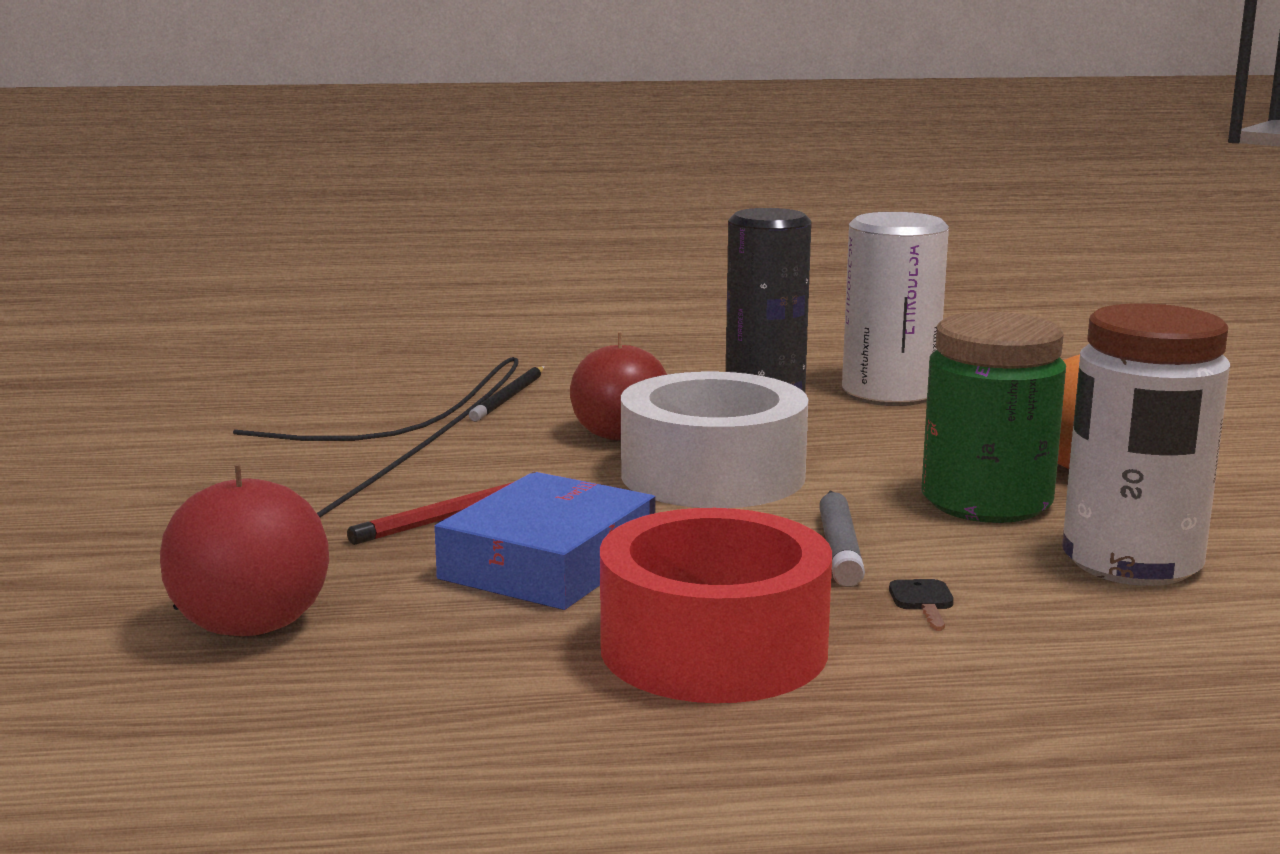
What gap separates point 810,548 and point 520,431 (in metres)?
0.35

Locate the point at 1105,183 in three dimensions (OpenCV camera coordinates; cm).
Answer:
(58.7, -30.7, 192.5)

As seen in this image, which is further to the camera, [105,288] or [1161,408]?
[105,288]

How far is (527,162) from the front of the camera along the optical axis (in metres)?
2.10

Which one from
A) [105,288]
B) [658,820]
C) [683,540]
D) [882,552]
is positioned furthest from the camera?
[105,288]

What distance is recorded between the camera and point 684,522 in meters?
0.71

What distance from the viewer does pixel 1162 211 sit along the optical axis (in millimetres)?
1737

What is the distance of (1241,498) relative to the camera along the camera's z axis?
0.87m

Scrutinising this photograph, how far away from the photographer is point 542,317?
4.155ft

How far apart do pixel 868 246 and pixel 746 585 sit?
1.398 feet

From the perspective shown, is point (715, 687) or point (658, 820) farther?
point (715, 687)

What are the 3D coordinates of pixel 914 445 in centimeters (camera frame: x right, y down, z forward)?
(17.2, 1.2, 95.5)

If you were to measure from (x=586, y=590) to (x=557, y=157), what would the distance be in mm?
1476

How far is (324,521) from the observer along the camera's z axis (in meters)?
0.83

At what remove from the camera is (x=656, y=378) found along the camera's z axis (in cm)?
92.5

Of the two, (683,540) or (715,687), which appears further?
(683,540)

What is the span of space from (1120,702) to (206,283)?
38.84 inches

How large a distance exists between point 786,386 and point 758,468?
79 mm

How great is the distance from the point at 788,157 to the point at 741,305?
1214 millimetres

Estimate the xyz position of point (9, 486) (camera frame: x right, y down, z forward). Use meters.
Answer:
(-0.366, 0.034, 0.885)

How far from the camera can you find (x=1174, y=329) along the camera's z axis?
28.27 inches

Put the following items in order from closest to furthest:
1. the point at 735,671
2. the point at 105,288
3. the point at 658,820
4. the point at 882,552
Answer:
1. the point at 658,820
2. the point at 735,671
3. the point at 882,552
4. the point at 105,288

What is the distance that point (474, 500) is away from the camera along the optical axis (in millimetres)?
842
